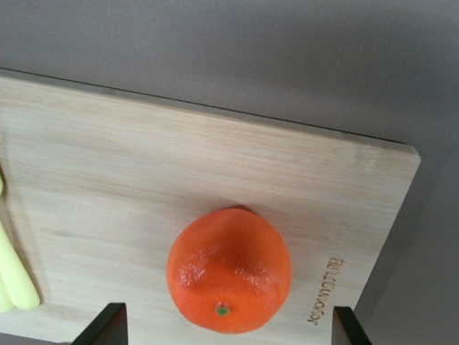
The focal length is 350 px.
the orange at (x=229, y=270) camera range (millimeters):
186
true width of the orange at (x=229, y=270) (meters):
0.074
